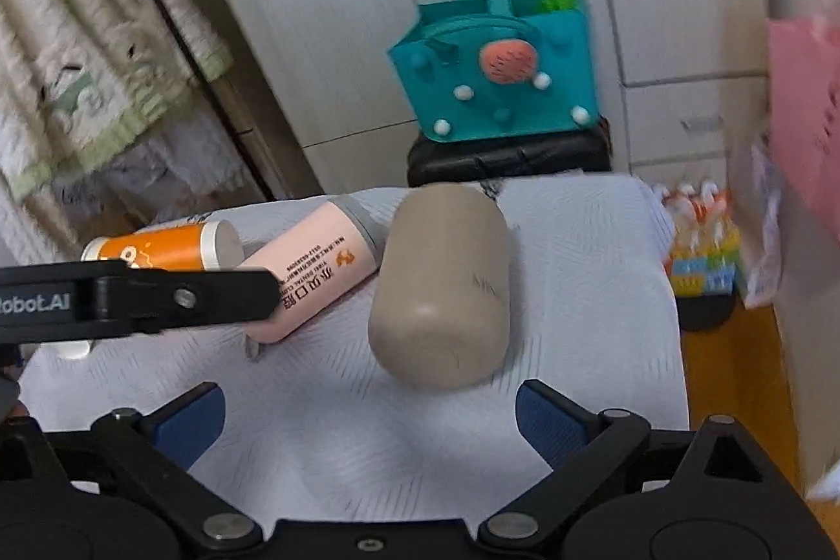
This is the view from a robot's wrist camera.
1. If you set the teal bag at pixel [504, 65] next to the beige cup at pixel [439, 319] on a table, which would be smaller?
The beige cup.
2. To get the beige cup to the teal bag at pixel [504, 65], which way does it have to go in the frame: down or up?
Up.
3. compared to the teal bag at pixel [504, 65], is the beige cup farther from or closer to the camera?
Closer.
